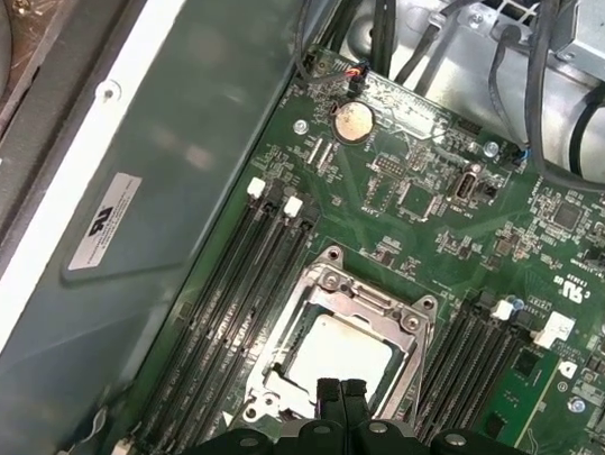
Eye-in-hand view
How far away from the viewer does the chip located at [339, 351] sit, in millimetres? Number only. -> 224
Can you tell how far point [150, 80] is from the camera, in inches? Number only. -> 3.6
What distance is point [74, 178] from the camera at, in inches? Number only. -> 3.5
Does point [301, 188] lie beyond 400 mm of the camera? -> no
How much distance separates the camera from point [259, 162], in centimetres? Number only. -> 23.7
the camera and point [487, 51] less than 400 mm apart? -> yes
